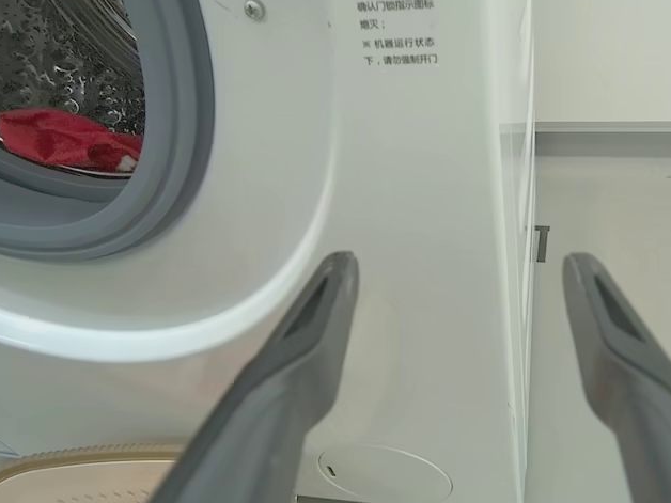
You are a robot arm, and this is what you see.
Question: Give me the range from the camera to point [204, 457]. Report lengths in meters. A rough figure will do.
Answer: 0.07 m

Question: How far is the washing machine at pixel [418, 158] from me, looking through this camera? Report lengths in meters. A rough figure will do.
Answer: 0.23 m

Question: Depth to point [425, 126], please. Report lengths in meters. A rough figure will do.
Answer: 0.22 m

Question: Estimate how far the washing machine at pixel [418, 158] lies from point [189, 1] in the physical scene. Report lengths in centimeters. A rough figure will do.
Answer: 12 cm

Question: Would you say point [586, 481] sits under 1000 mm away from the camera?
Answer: yep

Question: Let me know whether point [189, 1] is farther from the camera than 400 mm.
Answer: nope

